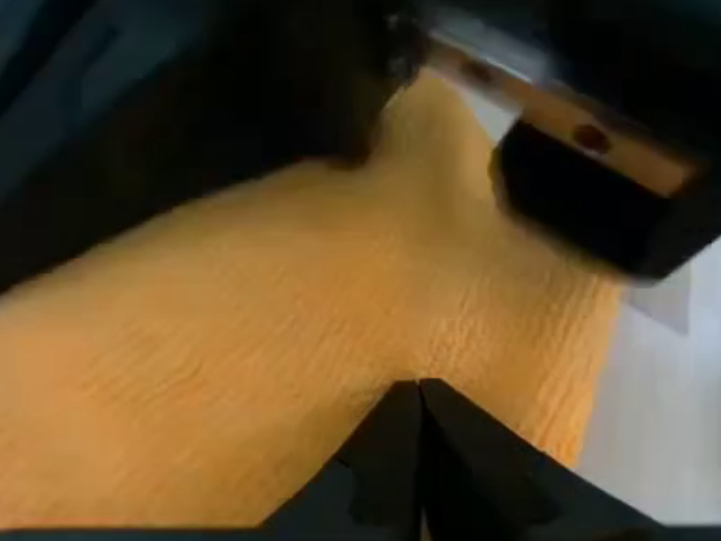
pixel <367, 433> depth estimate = 80 millimeters.
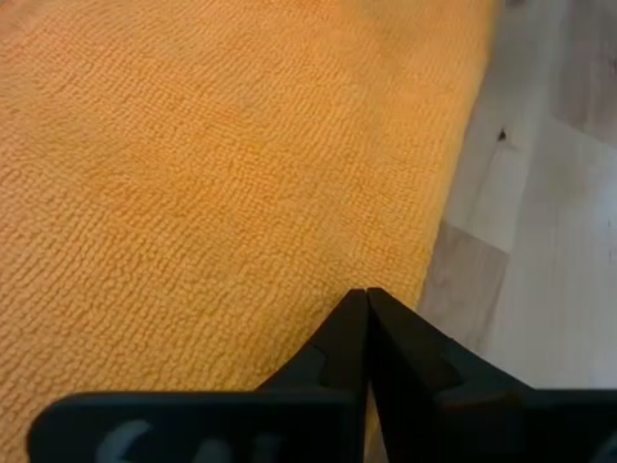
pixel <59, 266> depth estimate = 97 millimeters.
